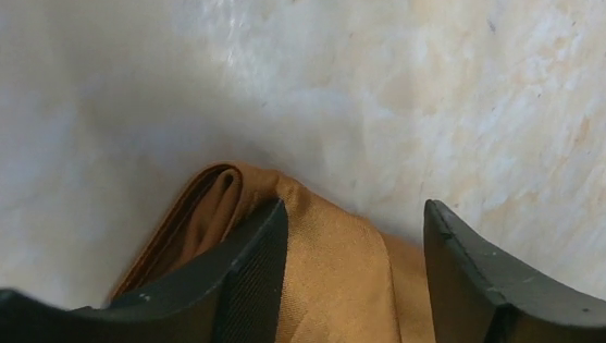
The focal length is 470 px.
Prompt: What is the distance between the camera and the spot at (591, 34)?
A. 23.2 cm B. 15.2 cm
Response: A.

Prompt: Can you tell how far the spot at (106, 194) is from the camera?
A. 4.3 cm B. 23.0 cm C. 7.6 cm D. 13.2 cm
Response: D.

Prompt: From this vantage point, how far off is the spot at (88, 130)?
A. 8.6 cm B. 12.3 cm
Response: B.

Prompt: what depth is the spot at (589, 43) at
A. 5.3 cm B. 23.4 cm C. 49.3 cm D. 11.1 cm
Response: B.

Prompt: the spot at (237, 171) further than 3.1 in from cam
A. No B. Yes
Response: B.

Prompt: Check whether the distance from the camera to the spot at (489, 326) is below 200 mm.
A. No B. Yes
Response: B.

